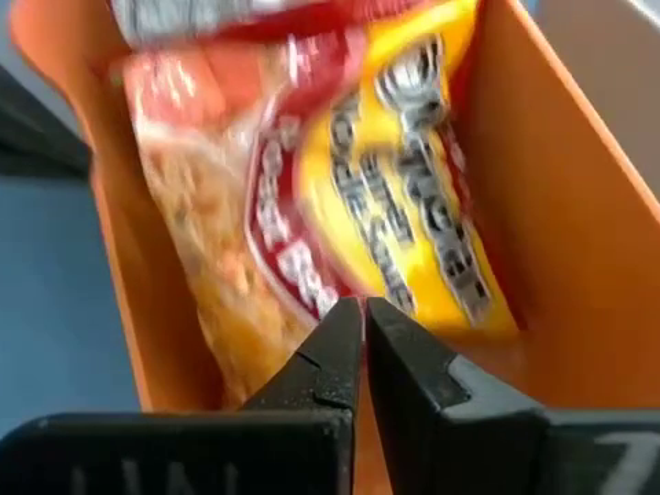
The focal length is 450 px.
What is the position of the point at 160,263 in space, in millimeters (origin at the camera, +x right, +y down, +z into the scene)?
(-57, 5, 151)

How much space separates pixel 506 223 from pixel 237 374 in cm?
10.3

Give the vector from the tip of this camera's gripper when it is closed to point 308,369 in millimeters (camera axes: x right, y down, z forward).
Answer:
(-13, 1, -39)

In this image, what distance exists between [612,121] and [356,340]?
11.5 cm

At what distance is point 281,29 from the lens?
0.410ft

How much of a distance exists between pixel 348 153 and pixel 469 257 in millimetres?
51

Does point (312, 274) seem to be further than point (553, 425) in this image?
Yes

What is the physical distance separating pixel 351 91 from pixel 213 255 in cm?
6.1

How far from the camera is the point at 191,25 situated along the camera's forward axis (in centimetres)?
13.4

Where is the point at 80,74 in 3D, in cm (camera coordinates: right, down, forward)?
(-8.7, -6.0, 15.4)

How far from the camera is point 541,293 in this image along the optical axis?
0.147m

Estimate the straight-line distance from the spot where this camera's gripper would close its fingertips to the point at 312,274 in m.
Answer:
0.025

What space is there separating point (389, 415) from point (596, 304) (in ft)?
0.249

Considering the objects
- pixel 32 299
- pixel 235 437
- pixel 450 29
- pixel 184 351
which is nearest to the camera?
pixel 235 437

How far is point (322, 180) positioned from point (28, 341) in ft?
0.501

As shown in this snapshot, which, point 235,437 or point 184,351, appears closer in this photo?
point 235,437

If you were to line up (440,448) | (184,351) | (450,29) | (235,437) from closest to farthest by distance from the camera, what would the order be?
(235,437) < (440,448) < (450,29) < (184,351)

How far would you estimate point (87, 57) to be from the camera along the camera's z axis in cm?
15.7

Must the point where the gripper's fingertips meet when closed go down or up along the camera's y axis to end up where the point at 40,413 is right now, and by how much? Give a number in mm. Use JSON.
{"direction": "down", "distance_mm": 49}

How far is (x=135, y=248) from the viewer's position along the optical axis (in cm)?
14.3

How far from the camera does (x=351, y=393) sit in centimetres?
6.4

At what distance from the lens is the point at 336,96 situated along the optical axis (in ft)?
0.410

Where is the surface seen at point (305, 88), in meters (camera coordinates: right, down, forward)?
(-0.007, -0.044, 0.124)

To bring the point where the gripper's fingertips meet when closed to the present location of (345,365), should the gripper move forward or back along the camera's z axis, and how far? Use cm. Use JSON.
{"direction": "back", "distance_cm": 3.8}

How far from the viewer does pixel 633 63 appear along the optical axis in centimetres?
12.3

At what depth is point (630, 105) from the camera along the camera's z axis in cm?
13.1
